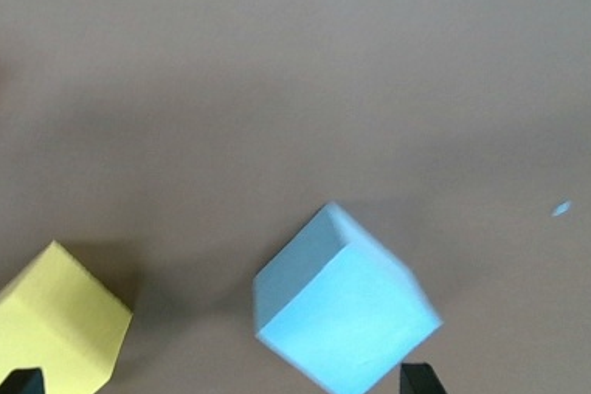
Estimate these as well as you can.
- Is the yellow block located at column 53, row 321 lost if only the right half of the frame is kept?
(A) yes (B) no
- A
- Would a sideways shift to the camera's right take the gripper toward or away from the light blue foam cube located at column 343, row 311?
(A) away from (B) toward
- B
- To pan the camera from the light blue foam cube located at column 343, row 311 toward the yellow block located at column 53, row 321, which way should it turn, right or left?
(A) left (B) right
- A
